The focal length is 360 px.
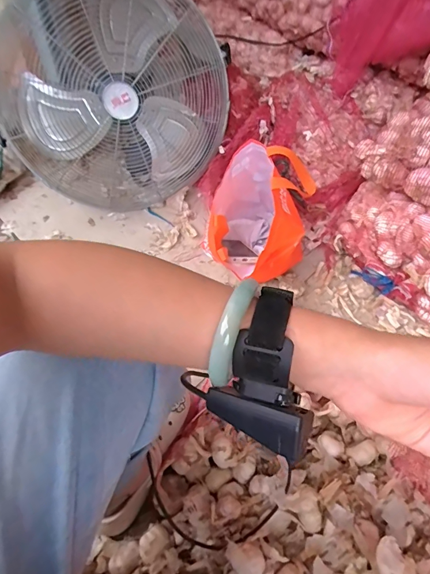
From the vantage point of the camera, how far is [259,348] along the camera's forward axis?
223 mm

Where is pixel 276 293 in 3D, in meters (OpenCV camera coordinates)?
(0.041, 0.004, 0.241)

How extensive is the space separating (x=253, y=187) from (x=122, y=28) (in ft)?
1.509

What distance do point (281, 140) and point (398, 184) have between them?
0.319 m

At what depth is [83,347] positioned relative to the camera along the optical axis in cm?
24.7

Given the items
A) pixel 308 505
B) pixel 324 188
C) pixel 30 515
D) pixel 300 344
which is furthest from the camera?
pixel 324 188

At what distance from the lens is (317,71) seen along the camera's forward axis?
1.003 metres

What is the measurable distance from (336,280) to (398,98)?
19.65 inches

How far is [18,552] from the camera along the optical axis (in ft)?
0.960

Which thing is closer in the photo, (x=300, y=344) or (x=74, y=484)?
(x=300, y=344)

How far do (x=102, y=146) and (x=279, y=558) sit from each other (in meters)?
0.894

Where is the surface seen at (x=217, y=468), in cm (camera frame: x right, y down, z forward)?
(0.3, 30.3, 62.0)

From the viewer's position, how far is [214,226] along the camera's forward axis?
0.746 metres

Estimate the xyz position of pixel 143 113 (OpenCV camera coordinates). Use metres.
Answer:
(-0.175, -0.425, 0.868)

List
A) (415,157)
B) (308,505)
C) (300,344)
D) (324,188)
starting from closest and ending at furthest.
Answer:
(300,344) < (308,505) < (415,157) < (324,188)

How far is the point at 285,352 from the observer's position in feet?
0.713

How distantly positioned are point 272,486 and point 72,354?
0.458 meters

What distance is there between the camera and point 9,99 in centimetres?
86.7

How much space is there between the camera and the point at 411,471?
1.925 ft

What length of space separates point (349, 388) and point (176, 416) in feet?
1.562

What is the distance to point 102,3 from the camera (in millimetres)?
775

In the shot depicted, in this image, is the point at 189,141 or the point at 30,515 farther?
the point at 189,141

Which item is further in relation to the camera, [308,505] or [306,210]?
[306,210]
